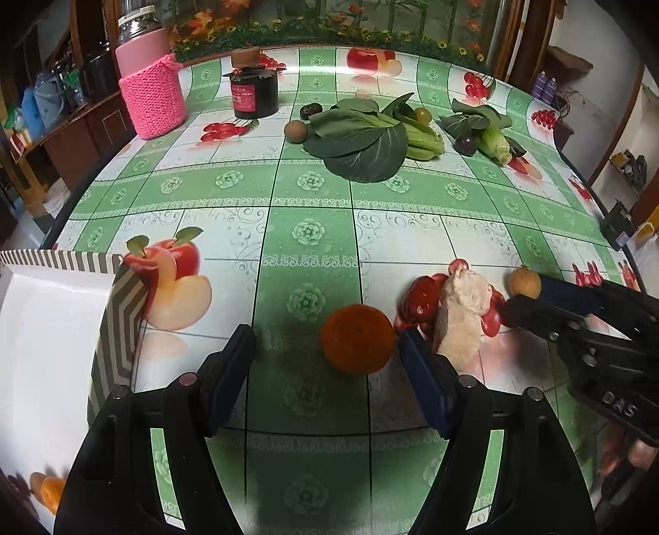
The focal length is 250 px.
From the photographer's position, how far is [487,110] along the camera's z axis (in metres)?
0.25

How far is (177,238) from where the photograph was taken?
0.16 metres

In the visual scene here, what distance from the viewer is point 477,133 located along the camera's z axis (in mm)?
236

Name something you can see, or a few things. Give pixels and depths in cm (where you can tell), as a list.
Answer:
- tablecloth [312,193]: 18.3 cm
- orange fruit [50,492]
- white tray [45,329]

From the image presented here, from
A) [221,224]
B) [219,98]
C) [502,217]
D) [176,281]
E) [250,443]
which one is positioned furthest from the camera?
[219,98]

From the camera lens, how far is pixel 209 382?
0.242ft

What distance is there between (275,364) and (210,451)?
0.06m

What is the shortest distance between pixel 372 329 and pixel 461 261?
0.310ft

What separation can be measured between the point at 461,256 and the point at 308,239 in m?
0.11

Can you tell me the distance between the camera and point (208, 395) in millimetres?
68

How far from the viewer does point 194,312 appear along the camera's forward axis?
0.423ft

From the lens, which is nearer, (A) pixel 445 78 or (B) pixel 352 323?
(B) pixel 352 323

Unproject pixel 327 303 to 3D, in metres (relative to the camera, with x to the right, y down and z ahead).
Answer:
(0.001, 0.019, 0.137)

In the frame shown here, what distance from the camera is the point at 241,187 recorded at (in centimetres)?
18.5

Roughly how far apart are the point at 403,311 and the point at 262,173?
153 mm

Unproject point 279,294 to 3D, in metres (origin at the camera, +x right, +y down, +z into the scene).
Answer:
(-0.026, 0.014, 0.139)

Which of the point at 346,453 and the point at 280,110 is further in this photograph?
the point at 280,110

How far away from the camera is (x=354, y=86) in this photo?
0.32 metres
